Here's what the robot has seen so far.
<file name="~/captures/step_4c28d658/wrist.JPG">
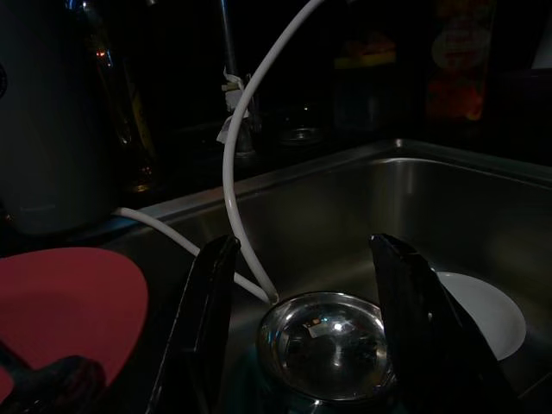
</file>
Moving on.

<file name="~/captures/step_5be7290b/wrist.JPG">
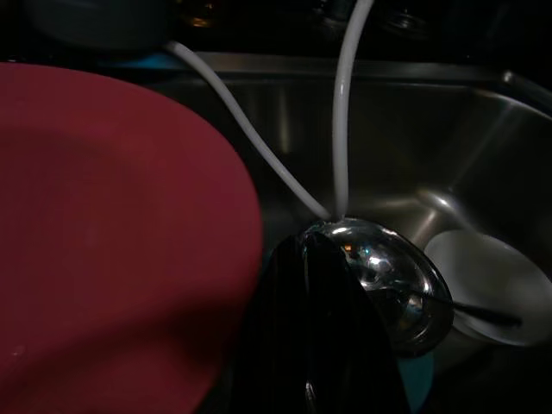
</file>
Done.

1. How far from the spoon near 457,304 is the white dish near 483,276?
about 6.8 cm
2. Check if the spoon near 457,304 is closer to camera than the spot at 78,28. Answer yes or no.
no
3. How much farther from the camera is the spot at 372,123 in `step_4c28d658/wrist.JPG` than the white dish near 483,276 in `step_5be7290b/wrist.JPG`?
15.3 cm
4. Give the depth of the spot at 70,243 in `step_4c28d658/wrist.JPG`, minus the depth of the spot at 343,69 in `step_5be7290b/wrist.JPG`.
13.3 cm
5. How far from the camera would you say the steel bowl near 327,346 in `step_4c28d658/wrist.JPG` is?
about 39.2 cm
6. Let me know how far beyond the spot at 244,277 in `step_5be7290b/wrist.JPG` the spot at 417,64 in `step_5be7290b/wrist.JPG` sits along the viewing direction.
about 29.6 cm
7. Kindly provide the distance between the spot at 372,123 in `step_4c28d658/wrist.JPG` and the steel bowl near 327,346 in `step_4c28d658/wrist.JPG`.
about 34.9 cm
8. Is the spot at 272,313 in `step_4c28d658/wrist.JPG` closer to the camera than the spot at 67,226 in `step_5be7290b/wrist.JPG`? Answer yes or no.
no
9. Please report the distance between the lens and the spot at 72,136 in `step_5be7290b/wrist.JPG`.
about 15.6 cm
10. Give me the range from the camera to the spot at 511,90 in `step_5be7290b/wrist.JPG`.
about 43.2 cm
